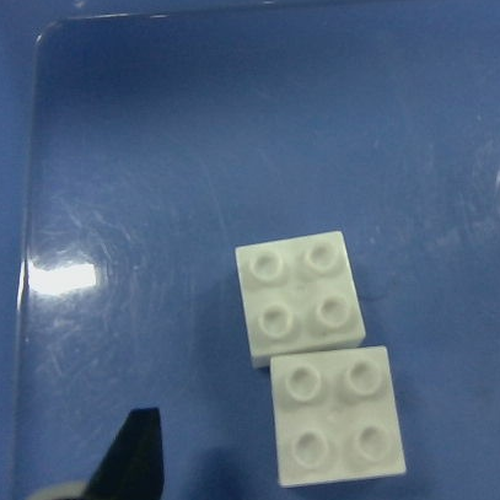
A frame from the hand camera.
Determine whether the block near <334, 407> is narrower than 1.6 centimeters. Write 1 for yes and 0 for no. 0
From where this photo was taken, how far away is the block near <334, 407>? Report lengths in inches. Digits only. 5.7
